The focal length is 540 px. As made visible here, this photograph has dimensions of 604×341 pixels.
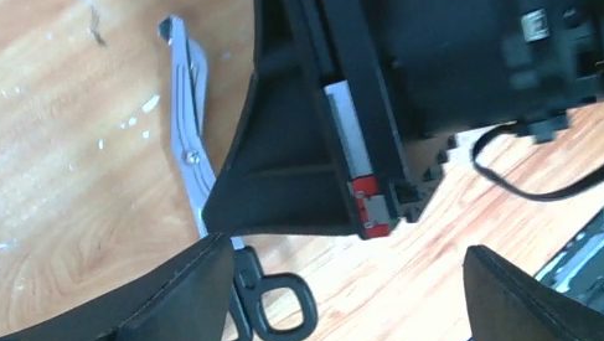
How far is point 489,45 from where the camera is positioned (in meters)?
0.139

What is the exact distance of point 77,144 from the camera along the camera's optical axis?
0.735 ft

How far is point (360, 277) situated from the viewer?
27.7 centimetres

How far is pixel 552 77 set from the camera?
138 millimetres

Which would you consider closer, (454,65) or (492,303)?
(492,303)

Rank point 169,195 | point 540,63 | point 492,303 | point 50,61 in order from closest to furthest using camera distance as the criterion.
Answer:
point 492,303
point 540,63
point 50,61
point 169,195

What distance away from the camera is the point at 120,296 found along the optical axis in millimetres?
101

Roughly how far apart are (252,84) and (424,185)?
0.220ft

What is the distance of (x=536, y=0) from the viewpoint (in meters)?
0.132

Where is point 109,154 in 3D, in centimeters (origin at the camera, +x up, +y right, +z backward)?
(0.6, -7.9, -22.9)

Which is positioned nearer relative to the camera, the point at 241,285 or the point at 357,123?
the point at 357,123

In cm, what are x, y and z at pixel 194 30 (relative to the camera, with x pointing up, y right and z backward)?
(5.9, -4.5, -23.4)

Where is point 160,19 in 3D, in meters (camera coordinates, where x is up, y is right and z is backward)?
(0.062, -0.058, -0.228)

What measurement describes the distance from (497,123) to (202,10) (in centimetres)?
13.7

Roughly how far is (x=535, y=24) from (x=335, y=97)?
0.057 metres

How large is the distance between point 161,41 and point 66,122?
0.050 meters

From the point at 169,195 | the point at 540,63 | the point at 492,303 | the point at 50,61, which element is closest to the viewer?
the point at 492,303

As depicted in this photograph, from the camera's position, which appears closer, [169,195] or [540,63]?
[540,63]

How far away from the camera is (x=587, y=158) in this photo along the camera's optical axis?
1.055 feet

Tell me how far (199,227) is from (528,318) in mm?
175

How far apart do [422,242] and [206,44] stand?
151mm

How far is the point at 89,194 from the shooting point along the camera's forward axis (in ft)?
0.748

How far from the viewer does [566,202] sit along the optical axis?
1.050ft
